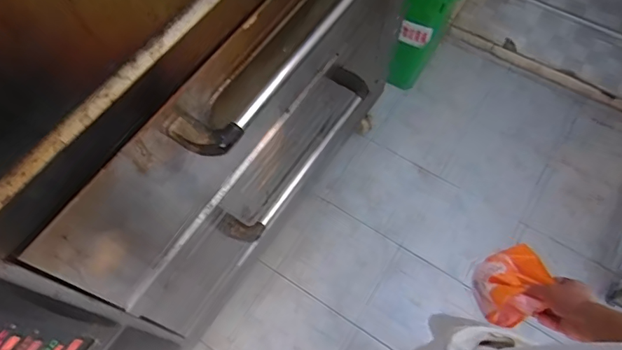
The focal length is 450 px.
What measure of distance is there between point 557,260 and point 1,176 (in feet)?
5.496

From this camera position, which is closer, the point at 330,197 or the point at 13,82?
the point at 13,82

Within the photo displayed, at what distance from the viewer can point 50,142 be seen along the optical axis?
432 mm

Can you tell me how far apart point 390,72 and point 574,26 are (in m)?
0.869

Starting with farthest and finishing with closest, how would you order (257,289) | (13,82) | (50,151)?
(257,289), (50,151), (13,82)

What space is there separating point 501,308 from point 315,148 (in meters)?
0.488

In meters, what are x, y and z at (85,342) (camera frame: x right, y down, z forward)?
(-0.336, 0.249, 0.671)

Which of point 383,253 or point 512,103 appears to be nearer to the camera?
point 383,253

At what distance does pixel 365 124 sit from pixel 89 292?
1.192 m

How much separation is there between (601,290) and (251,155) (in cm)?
135.4

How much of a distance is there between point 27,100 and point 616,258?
5.734 ft

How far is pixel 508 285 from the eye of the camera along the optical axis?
76.9 cm

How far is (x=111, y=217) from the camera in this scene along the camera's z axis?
595 mm

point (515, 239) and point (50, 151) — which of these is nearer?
point (50, 151)

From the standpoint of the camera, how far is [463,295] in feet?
4.723

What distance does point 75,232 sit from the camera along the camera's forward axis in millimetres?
524

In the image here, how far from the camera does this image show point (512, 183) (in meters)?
1.684

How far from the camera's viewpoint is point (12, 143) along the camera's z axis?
15.36 inches

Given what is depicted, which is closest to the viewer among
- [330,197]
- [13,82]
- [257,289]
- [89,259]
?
[13,82]

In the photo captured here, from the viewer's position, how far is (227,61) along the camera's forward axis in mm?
622

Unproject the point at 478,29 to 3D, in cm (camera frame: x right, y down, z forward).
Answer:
(67.8, -59.4, 185.8)

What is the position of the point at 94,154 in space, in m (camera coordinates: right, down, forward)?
(-0.240, -0.023, 0.493)

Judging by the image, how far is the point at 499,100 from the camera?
1724 mm
